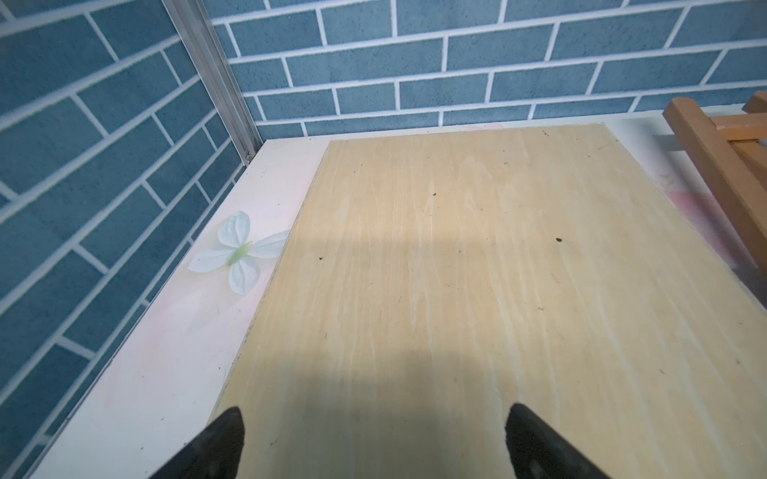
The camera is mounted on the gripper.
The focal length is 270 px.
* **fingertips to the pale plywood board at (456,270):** 12.5 cm
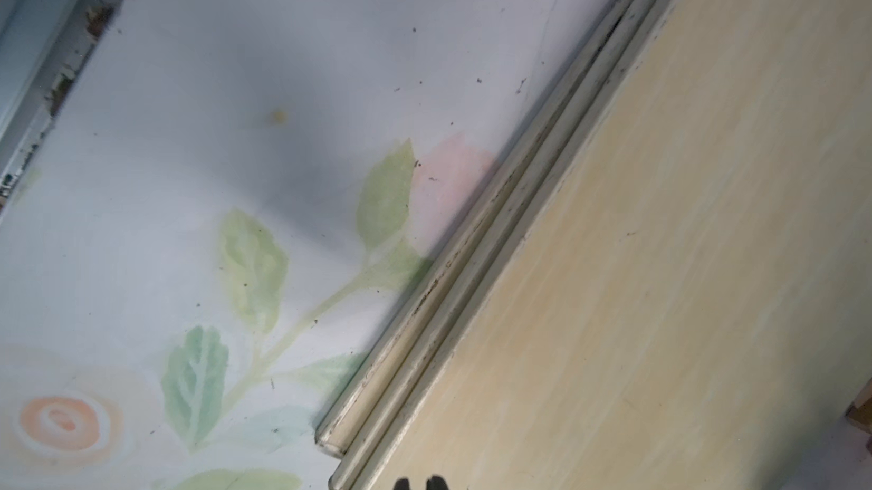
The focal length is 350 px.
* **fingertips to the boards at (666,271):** 14.8 cm
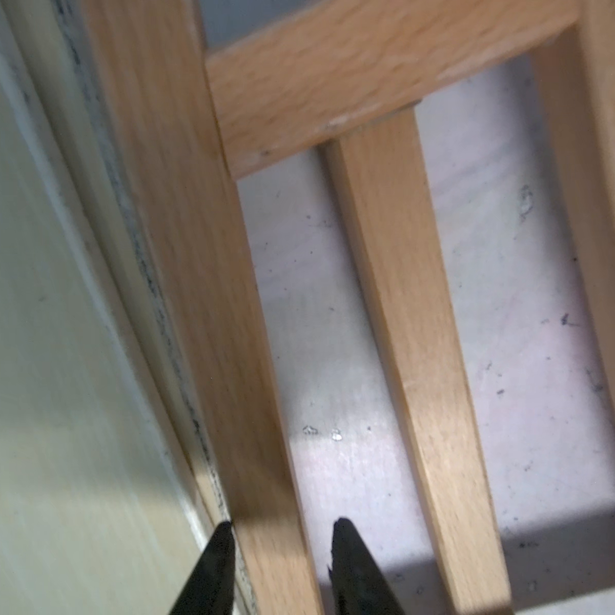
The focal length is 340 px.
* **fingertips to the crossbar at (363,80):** 10.1 cm
